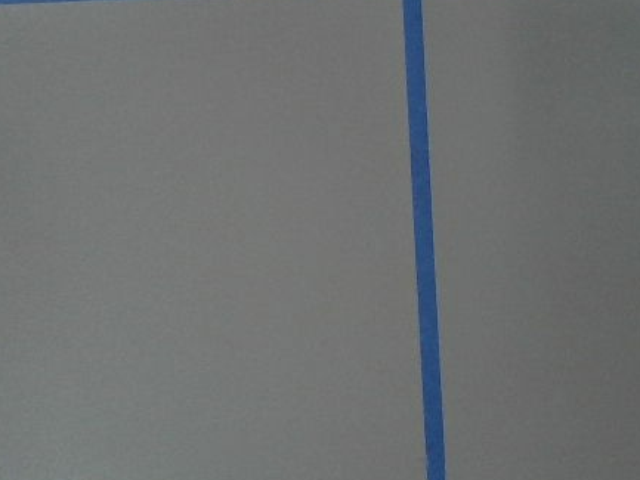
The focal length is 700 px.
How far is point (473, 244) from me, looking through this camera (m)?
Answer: 0.368
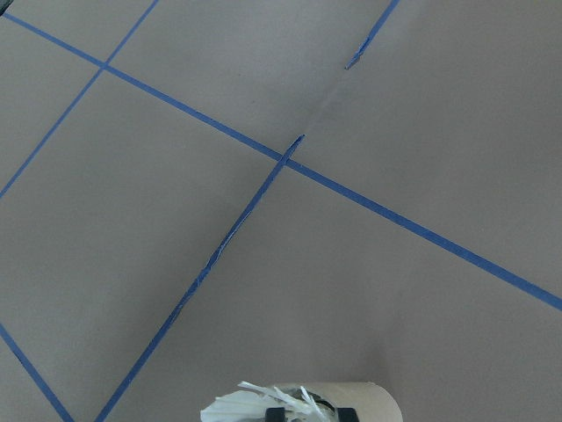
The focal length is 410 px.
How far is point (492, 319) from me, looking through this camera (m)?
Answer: 0.375
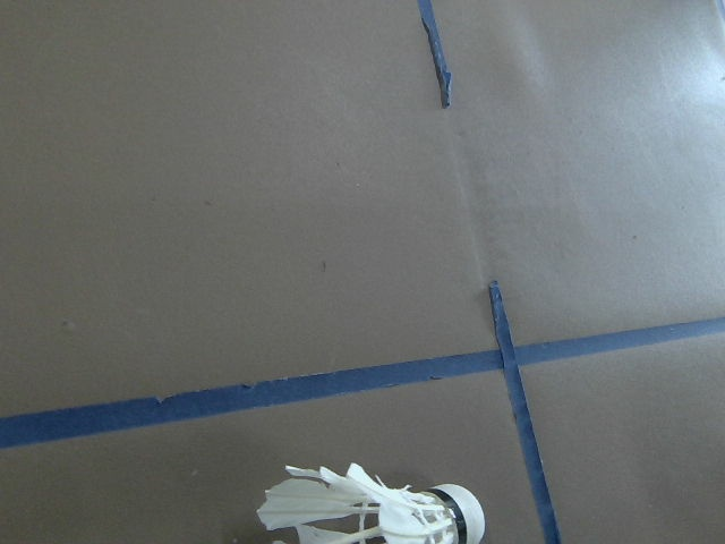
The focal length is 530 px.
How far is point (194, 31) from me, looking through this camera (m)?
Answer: 0.249
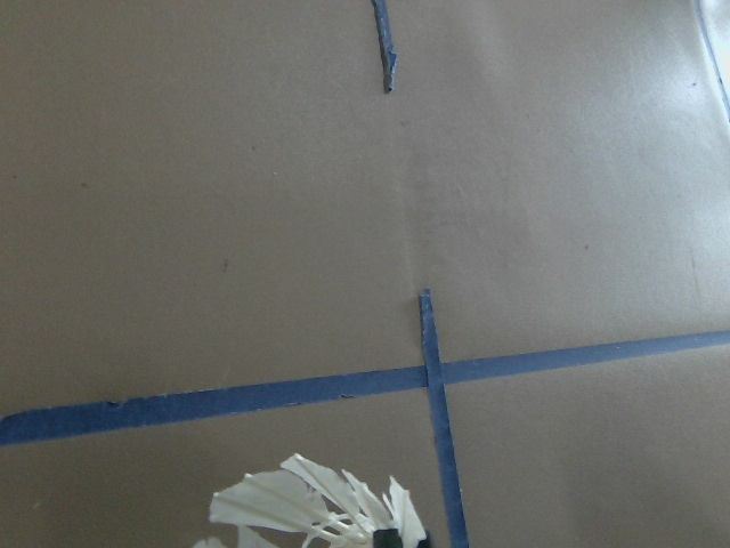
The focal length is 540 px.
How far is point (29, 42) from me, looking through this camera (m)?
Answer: 0.196
